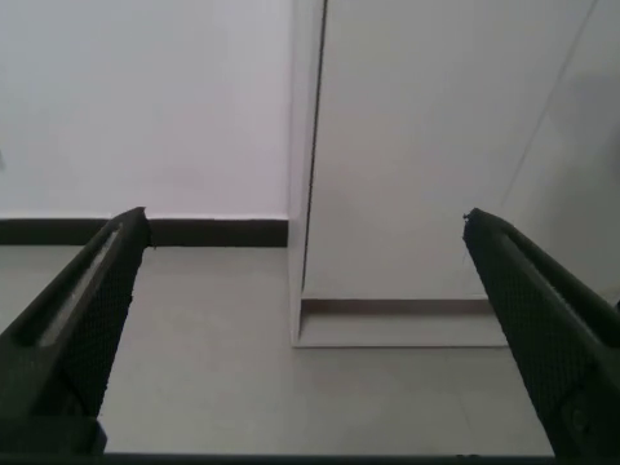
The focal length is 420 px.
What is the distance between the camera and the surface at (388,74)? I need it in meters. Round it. 0.45 meters.
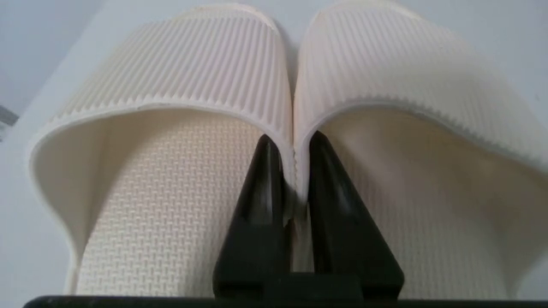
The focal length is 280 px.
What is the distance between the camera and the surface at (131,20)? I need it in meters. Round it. 0.19 meters.
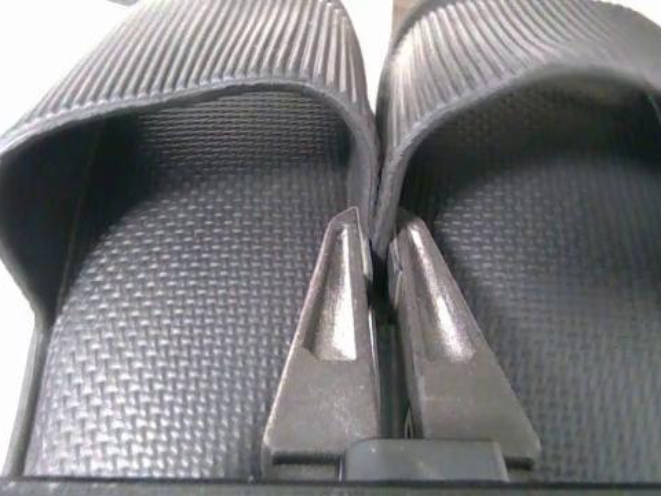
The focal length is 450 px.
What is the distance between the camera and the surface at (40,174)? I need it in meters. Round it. 0.09 meters.
